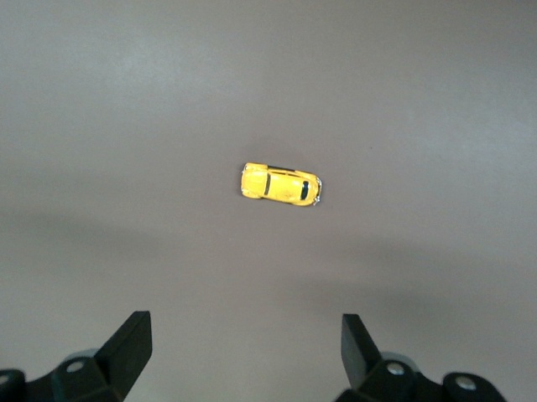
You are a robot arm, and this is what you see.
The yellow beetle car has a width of 4.5 centimetres.
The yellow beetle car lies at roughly 42.2 centimetres from the camera.
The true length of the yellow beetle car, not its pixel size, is 10.8 centimetres.
